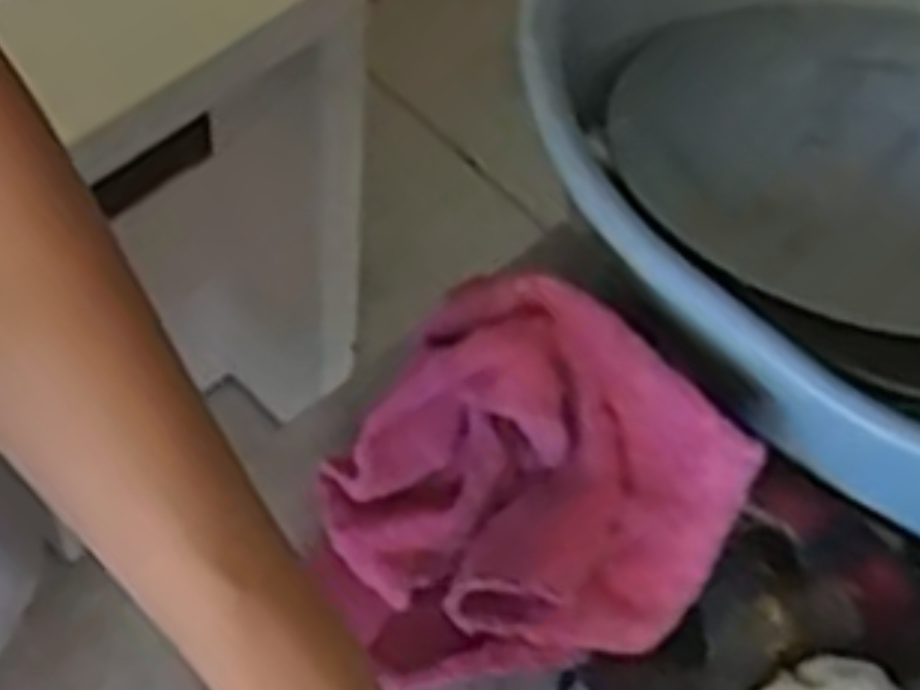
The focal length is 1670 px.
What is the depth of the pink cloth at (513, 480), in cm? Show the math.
Endpoints: (644, 337), (388, 689)
Physical span: about 14.3 cm
Span in the image = sqrt((644 - 388)^2 + (689 - 337)^2) = 435 px
Depth = focal length * physical span / span in the image = 1670 * 14.3 / 435 = 54.9 cm
